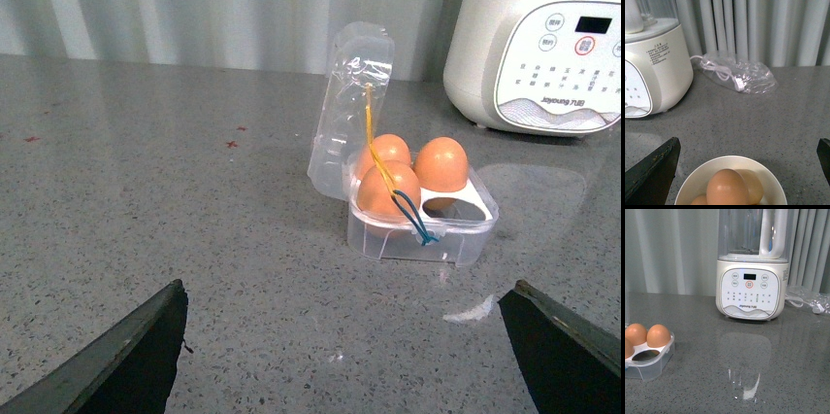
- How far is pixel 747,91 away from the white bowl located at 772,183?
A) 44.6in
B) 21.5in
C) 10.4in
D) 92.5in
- C) 10.4in
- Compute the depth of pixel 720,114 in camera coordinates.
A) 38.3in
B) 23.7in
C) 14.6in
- C) 14.6in
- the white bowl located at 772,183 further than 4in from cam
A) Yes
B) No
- A) Yes
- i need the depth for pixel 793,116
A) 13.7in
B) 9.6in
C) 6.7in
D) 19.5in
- A) 13.7in
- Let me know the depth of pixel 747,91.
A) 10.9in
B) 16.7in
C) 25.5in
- B) 16.7in
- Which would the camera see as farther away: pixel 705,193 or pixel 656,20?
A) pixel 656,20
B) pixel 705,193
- A) pixel 656,20
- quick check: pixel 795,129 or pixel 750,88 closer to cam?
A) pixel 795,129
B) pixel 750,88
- A) pixel 795,129
